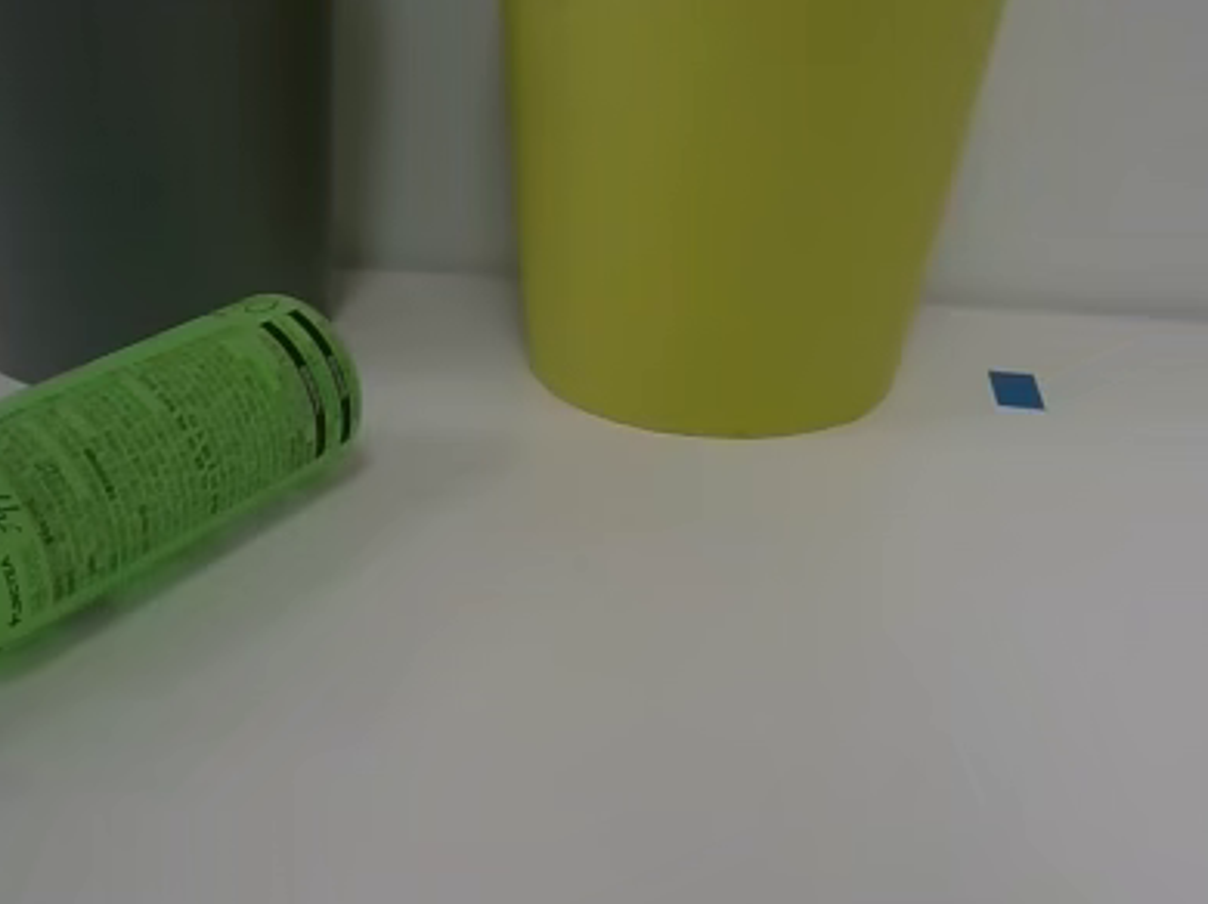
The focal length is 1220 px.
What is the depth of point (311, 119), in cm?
49.0
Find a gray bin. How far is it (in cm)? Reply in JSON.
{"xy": [100, 17], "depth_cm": 41.1}
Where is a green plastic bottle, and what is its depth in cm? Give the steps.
Position in the image: (10, 521)
Opposite edges: (1, 399), (87, 602)
Span in pixels = sqrt((87 - 1)^2 + (602 - 399)^2) = 220 px
Actual span ≈ 6.1 cm
Distance = focal length * actual span / span in pixels = 1220 * 6.1 / 220 = 33.8 cm
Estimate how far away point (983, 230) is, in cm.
57.9
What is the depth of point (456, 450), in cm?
46.1
